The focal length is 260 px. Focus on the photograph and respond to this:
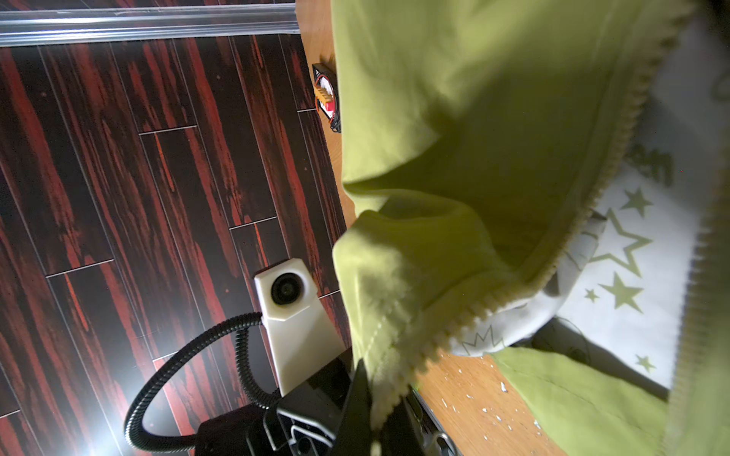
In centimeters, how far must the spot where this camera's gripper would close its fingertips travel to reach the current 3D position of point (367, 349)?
1.5

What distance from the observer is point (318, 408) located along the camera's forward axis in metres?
0.128

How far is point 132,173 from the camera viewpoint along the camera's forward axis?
54.8cm

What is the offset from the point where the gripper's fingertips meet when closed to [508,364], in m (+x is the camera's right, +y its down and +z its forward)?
(0.081, 0.026, 0.055)

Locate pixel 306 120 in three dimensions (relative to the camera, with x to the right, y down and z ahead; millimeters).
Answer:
(-169, -254, 658)

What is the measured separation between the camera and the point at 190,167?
1.906 ft

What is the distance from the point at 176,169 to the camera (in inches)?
22.56

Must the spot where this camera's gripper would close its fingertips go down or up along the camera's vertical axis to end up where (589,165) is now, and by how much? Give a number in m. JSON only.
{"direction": "up", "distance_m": 0.072}

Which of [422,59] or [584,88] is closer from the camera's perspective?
[584,88]

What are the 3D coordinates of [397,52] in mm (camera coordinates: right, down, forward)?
(13, -81, 127)

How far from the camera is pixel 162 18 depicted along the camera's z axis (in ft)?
1.722

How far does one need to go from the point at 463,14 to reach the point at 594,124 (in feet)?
0.229

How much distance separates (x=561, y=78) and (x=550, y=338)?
0.128 meters

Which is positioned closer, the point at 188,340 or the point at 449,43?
the point at 449,43

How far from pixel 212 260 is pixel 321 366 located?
0.550 metres

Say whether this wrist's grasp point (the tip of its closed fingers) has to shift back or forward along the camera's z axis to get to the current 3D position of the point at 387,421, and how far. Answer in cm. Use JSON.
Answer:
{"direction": "back", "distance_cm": 3.0}

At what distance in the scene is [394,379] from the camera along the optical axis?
0.072m

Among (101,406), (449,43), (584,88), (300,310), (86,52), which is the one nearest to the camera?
(584,88)

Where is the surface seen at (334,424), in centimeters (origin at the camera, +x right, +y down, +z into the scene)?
(-1.7, 8.4, 11.5)

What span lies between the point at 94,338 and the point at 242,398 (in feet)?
1.108

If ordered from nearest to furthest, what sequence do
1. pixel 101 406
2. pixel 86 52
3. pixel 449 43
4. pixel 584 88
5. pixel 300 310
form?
pixel 584 88 → pixel 449 43 → pixel 300 310 → pixel 86 52 → pixel 101 406

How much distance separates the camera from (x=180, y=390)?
0.600 meters

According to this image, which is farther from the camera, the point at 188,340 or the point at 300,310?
the point at 188,340

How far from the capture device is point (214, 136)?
59.3cm

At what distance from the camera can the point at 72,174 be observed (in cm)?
51.7

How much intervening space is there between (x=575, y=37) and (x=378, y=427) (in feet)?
0.440

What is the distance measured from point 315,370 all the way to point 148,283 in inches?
23.78
